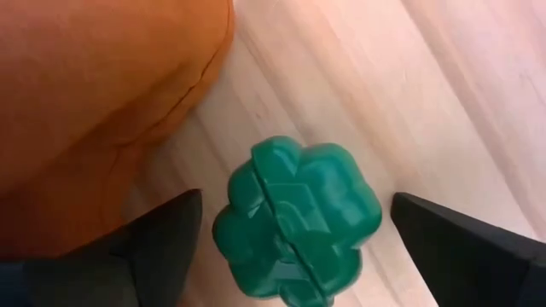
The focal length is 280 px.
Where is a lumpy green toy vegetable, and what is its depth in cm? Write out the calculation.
Pixel: (293, 223)
Edges: (227, 197), (361, 245)
Size in the image = √((361 - 227)² + (245 - 197)²) = 142 px
Physical size ≈ 3.9 cm
Depth = focal length × physical size / size in the image = 280 × 3.9 / 142 = 7.7 cm
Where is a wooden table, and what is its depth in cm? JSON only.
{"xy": [444, 94], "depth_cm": 9.0}
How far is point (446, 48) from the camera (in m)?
0.09
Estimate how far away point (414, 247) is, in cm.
9.7
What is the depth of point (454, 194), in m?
0.09
